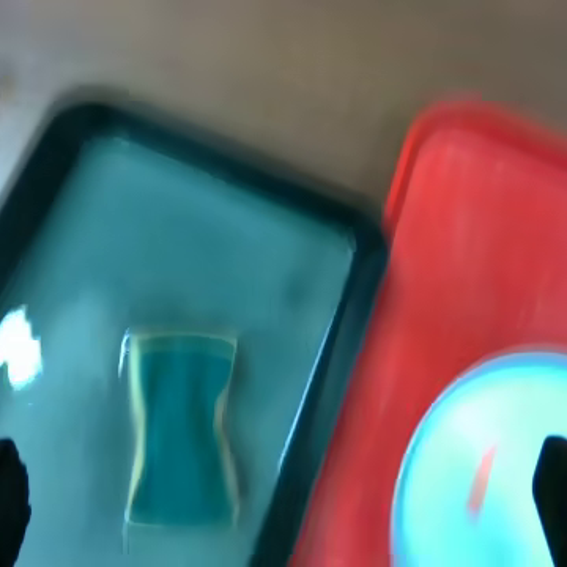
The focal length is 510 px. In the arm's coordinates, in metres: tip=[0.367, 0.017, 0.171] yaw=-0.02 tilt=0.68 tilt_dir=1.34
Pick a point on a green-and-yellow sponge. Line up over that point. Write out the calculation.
Green-and-yellow sponge: pixel (181, 426)
Going straight down, the gripper lands at: (220, 416)
Offset right in the image ≈ -0.019 m
Offset up in the image ≈ -0.004 m
Image right, in the arm's axes = (cos(yaw), sin(yaw)) = (cos(-0.02), sin(-0.02)) = (1.000, -0.020)
Image up, in the arm's axes = (-sin(yaw), cos(yaw)) = (0.020, 1.000)
Move = offset right × image right + offset up × image up = -0.019 × (1.000, -0.020) + (-0.004) × (0.020, 1.000) = (-0.019, -0.004) m
Goal = tip + move = (0.367, 0.017) + (-0.019, -0.004) = (0.348, 0.013) m
Length of the move = √((-0.019)² + (-0.004)²) = 0.019 m
Lined up before moving (within 0.02 m)? 0.019 < 0.02, so yes
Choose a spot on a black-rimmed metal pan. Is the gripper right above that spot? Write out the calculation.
Black-rimmed metal pan: pixel (218, 221)
Going straight down, the gripper lands at: (220, 416)
Offset right in the image ≈ -0.004 m
Offset up in the image ≈ 0.109 m
Image right, in the arm's axes = (cos(yaw), sin(yaw)) = (cos(-0.02), sin(-0.02)) = (1.000, -0.020)
Image up, in the arm's axes = (-sin(yaw), cos(yaw)) = (0.020, 1.000)
Move = offset right × image right + offset up × image up = -0.004 × (1.000, -0.020) + 0.109 × (0.020, 1.000) = (-0.002, 0.109) m
Goal = tip + move = (0.367, 0.017) + (-0.002, 0.109) = (0.365, 0.126) m
Length of the move = √((-0.002)² + 0.109²) = 0.109 m
Lined up (within 0.02 m)? 0.109 ≥ 0.02, so no
